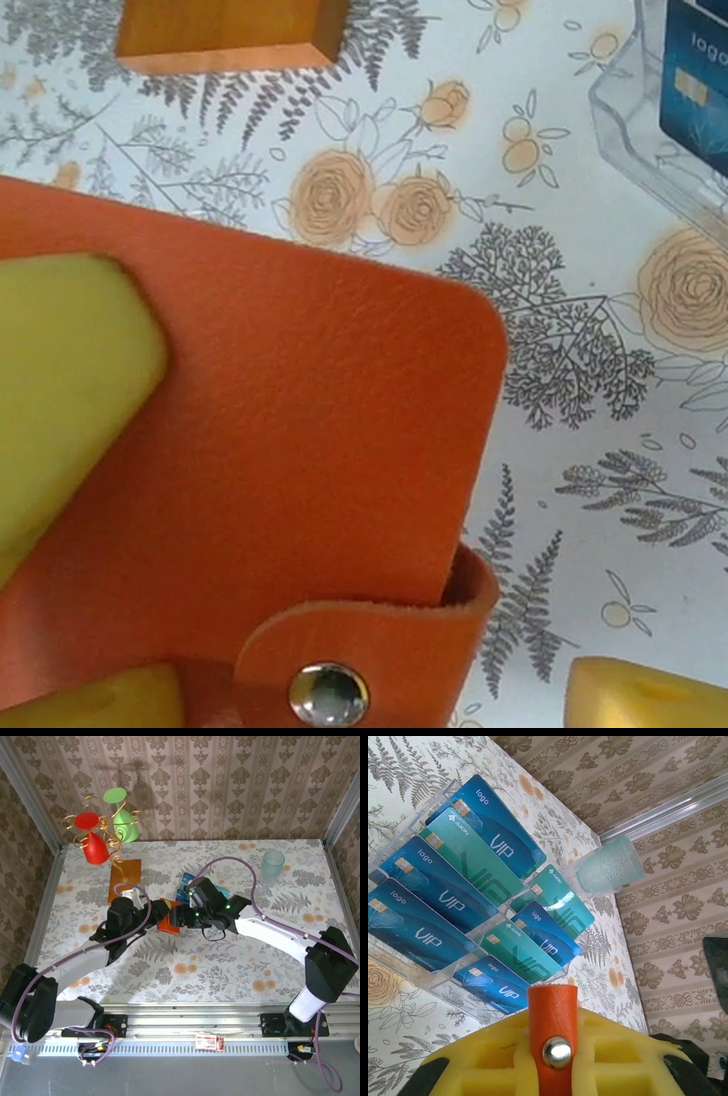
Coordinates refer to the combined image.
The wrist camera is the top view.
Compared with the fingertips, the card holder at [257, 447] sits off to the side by 1.4 centimetres left.
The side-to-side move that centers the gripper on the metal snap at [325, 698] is 0.6 centimetres left.
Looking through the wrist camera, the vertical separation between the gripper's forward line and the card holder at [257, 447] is 3.6 centimetres up.
